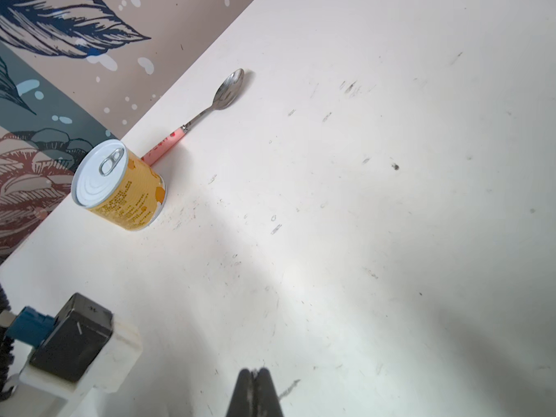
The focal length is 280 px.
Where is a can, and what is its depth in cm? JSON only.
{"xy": [118, 188], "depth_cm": 26.9}
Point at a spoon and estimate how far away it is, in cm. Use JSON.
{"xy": [227, 92], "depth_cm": 33.5}
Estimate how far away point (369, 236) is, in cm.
21.6
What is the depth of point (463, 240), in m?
0.191
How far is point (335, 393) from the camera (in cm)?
18.7
